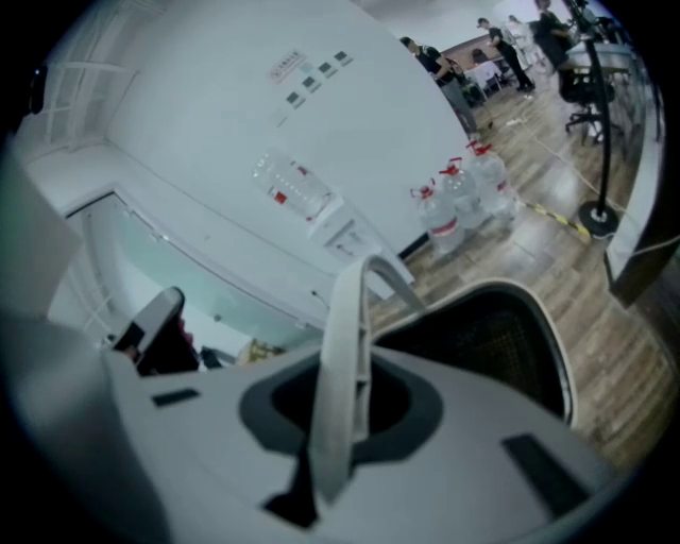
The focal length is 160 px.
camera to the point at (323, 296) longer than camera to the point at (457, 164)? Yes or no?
yes
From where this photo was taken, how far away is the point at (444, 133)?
The point at (444, 133) sits 75 cm from the camera.
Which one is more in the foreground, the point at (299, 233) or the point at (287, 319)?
From the camera's viewpoint, the closer of the point at (299, 233) and the point at (287, 319) is the point at (299, 233).
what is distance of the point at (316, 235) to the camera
The camera sees the point at (316, 235) at a depth of 86 cm.
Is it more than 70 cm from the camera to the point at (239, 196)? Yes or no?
yes
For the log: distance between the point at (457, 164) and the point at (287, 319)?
The distance of the point at (457, 164) from the point at (287, 319) is about 175 cm.
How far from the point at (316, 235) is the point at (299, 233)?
The vector from the point at (299, 233) to the point at (316, 235) has a length of 30 cm.
